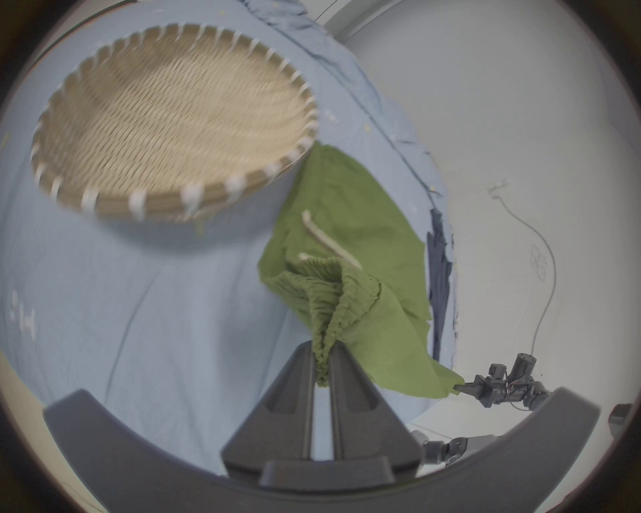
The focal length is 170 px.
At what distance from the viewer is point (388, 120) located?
53.0 centimetres

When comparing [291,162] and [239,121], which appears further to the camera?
[239,121]

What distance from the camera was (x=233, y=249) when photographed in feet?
0.532

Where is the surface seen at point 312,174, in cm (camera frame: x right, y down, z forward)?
(-1.1, -11.3, 22.4)

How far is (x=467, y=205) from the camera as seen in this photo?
1060 mm

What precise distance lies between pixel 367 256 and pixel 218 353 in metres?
0.239

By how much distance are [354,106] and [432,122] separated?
52.27 inches

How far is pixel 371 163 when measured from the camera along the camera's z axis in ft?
1.315

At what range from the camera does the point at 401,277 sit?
0.355 meters

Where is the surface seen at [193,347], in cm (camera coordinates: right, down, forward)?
(-11.3, 8.1, 12.0)

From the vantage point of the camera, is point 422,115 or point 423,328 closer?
point 423,328

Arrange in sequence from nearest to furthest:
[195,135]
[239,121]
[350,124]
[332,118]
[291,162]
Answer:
1. [291,162]
2. [195,135]
3. [239,121]
4. [332,118]
5. [350,124]

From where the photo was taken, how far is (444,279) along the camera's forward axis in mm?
705

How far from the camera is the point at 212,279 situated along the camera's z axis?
0.474 feet

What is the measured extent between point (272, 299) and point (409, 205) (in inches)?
21.38

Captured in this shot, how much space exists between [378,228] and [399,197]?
272 mm

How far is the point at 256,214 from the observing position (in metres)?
0.185

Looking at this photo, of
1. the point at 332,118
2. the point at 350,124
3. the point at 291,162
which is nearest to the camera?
the point at 291,162

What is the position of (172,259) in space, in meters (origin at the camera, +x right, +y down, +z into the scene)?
(-0.131, 0.002, 0.123)

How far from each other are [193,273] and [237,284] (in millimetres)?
43

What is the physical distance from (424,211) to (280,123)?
26.84 inches

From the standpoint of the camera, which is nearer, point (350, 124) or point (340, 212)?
point (340, 212)

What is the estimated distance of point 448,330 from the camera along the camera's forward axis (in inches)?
27.79
